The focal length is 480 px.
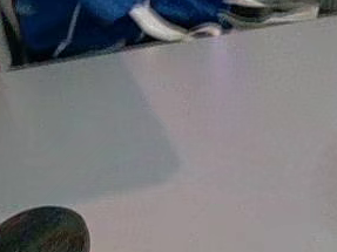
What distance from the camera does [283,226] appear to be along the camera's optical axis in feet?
0.891

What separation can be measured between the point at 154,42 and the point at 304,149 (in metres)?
0.523

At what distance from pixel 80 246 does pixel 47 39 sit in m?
0.801

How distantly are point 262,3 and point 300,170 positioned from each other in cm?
68.4

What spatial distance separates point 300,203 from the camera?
293 millimetres

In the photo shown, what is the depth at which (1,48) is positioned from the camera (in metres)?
0.805

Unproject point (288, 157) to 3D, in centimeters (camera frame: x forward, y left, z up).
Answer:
(35.5, -9.0, -2.4)

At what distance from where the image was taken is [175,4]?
2.936ft

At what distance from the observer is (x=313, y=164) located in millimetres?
339

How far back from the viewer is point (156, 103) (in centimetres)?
51.3

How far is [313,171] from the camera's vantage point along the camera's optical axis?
0.328 m

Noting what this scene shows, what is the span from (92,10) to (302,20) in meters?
0.378

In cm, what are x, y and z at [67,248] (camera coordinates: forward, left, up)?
(9.2, 1.9, -2.4)

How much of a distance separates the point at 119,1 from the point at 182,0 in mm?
125

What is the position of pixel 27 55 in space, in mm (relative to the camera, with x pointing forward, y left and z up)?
(870, 245, 121)

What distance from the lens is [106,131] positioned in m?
0.457

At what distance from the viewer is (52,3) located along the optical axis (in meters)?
0.840
